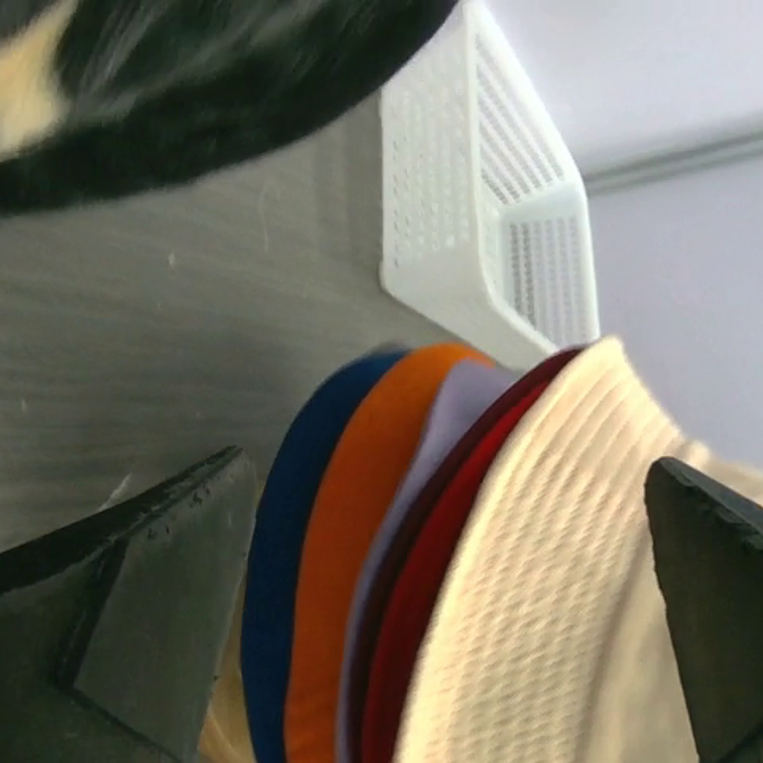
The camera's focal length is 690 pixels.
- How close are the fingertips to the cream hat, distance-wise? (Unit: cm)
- approx. 10.6 centimetres
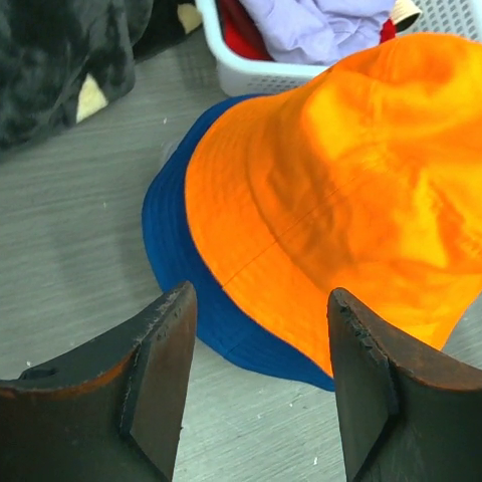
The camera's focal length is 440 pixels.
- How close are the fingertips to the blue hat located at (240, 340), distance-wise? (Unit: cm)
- approx. 14.8 centimetres
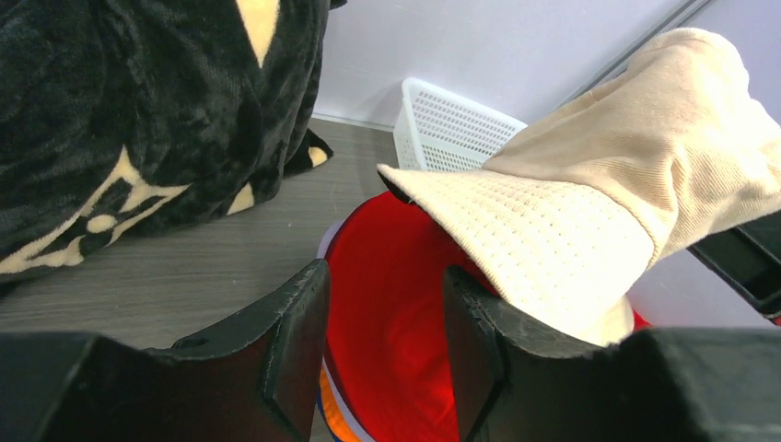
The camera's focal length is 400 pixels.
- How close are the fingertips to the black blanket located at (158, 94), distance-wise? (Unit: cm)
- approx. 24.2 centimetres
